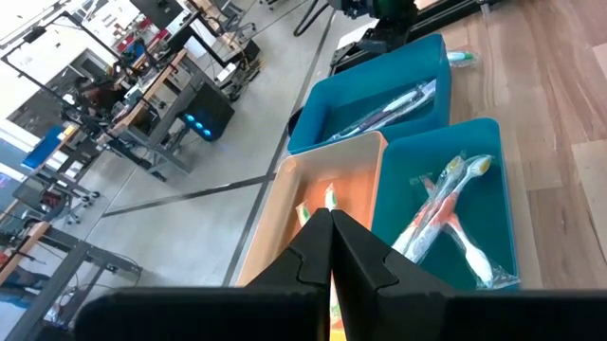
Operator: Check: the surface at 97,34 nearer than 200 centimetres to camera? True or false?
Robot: False.
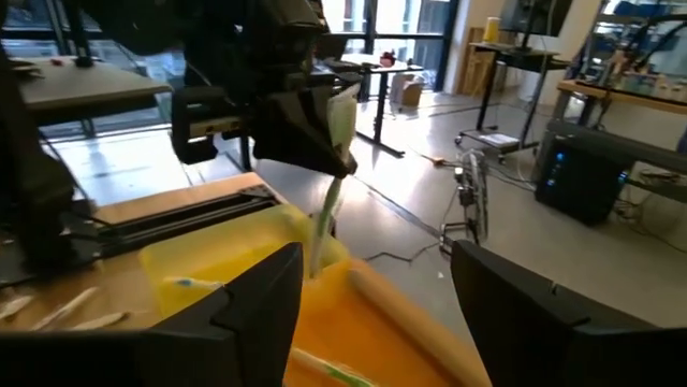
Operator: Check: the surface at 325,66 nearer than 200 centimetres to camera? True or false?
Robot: False.
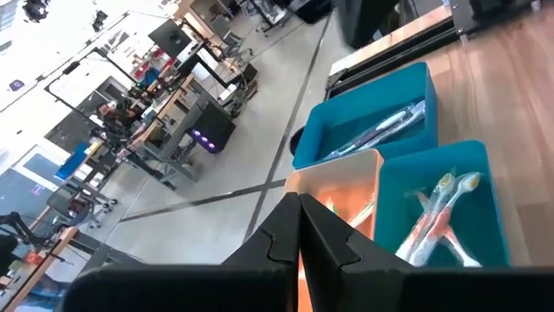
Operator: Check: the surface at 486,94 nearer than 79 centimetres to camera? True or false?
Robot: True.
